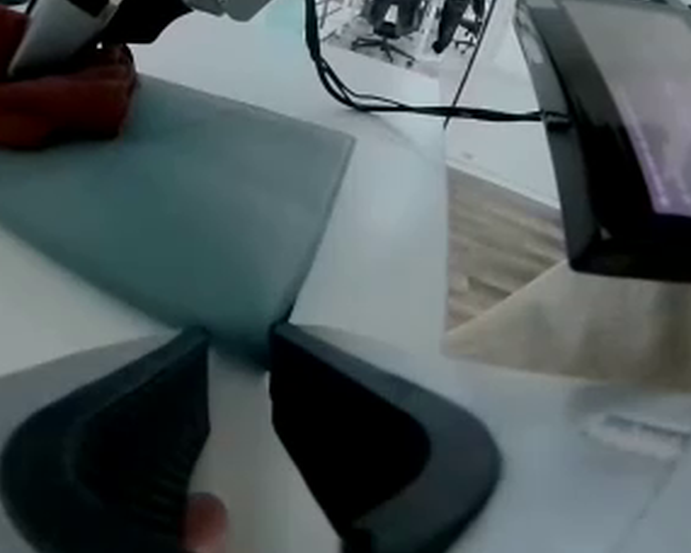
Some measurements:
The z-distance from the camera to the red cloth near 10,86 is 4 in.
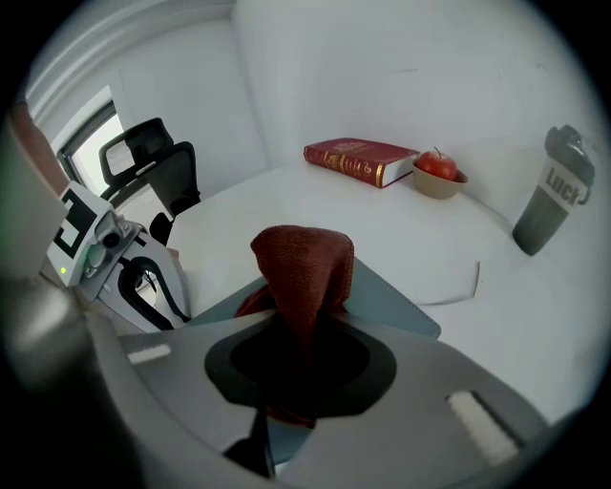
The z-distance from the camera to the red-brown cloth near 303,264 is 4 in.
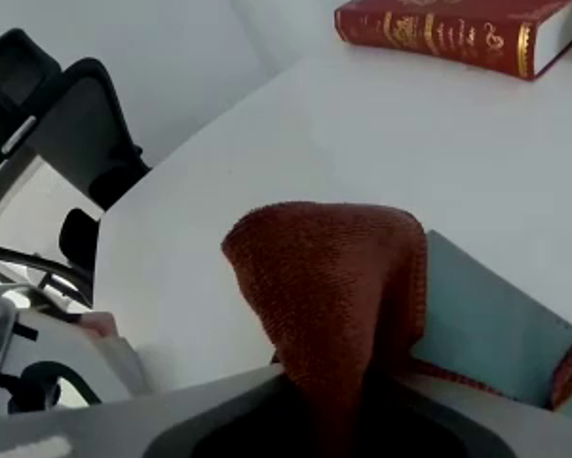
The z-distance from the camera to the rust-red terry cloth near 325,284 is 4 in.
